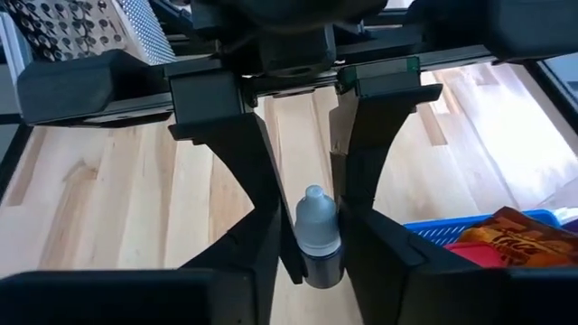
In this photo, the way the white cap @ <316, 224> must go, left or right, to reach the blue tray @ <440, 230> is right.
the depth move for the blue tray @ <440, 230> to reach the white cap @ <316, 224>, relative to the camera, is closer
